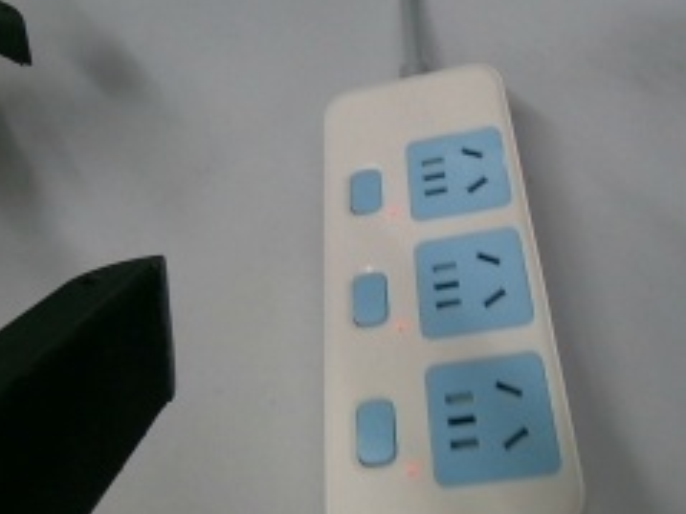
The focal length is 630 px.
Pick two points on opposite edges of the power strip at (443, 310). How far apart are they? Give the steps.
Physical size ≈ 7.0 cm
Endpoints: (325, 317), (545, 304)
Size in pixels = √((545 − 325)² + (317 − 304)²) = 220 px
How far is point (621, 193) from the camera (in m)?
0.23
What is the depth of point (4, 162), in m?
0.32
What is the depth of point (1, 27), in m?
0.27
